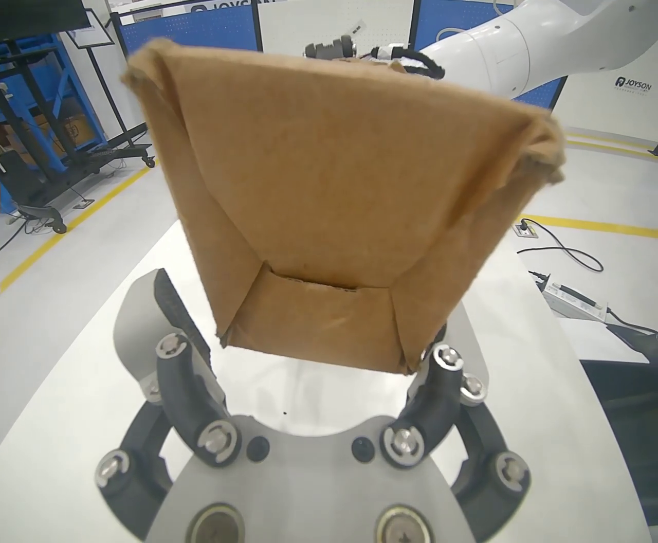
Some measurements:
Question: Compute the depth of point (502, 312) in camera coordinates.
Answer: Approx. 12.2 in

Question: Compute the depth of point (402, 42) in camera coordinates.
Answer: Approx. 79.7 in

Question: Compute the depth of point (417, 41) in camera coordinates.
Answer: Approx. 79.1 in

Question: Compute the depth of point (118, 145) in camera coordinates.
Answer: Approx. 95.4 in

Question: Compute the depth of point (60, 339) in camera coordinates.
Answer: Approx. 37.9 in

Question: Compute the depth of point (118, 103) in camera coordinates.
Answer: Approx. 95.7 in

